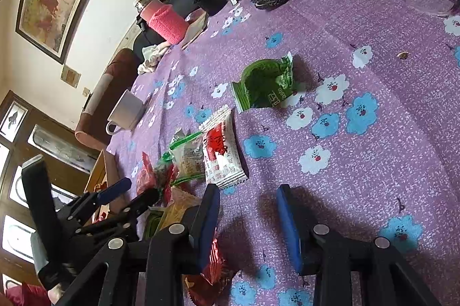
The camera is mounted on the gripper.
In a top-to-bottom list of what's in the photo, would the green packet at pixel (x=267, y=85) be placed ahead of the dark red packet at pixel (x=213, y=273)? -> yes
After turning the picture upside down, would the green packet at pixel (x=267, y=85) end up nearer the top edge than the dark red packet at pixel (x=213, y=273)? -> no
